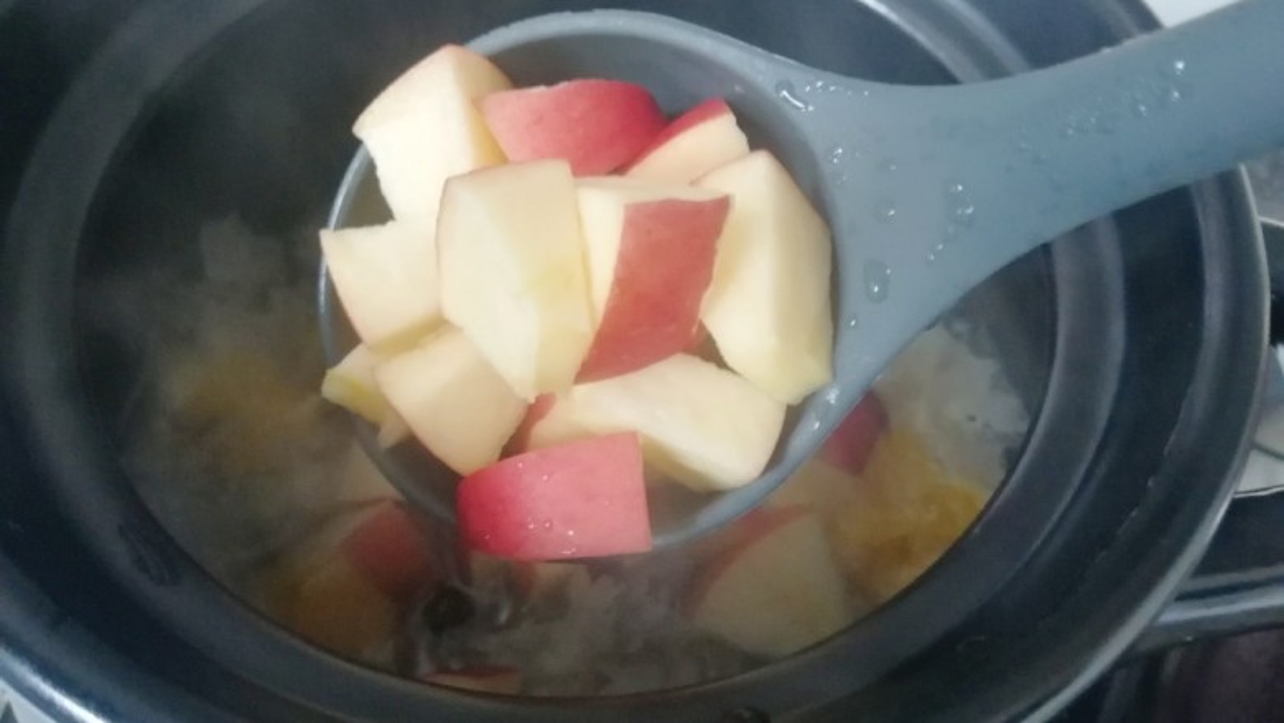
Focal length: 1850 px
In the real world, the longest dimension of the diced apple piece at (771, 282) is about 4.3 centimeters.
The longest visible dimension of the red apple skin at (558, 503) is 3.2 centimeters.
A gripper closing on the diced apple piece at (771, 282) needs an opening of about 2.1 centimeters.
Relative to the camera, the diced apple piece at (771, 282) sits at a depth of 31.5 centimeters.
